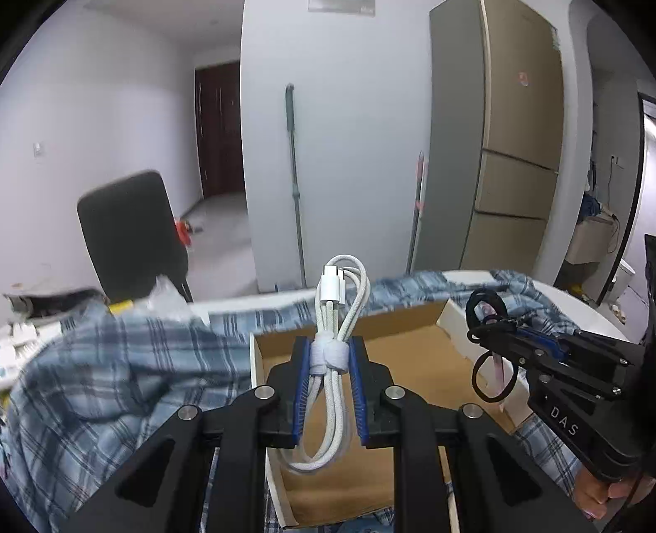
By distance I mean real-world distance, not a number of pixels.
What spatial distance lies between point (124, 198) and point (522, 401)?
1042 millimetres

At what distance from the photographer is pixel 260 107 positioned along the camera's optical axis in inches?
39.66

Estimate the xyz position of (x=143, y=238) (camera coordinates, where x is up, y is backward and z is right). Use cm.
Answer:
(10.6, -73.2, -65.2)

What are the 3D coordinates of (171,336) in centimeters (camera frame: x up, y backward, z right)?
(-6.8, -21.2, -15.6)

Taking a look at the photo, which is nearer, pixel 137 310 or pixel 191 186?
pixel 137 310

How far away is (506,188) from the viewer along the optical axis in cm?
81.0

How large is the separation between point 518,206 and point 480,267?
0.329 meters

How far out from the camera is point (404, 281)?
0.406m

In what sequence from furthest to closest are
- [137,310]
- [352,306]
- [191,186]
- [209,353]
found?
[191,186] > [137,310] > [209,353] > [352,306]

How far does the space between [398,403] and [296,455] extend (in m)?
0.047

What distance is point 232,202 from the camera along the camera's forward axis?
3493 millimetres

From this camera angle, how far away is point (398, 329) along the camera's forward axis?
0.293 meters

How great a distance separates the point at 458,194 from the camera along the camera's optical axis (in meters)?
0.976

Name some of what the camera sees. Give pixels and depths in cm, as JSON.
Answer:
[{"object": "cardboard box", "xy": [412, 354], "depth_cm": 26.8}]

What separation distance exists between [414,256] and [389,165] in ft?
1.991

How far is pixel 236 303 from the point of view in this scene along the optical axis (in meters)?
0.352

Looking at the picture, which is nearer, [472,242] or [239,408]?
[239,408]

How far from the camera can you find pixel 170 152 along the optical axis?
8.103 feet
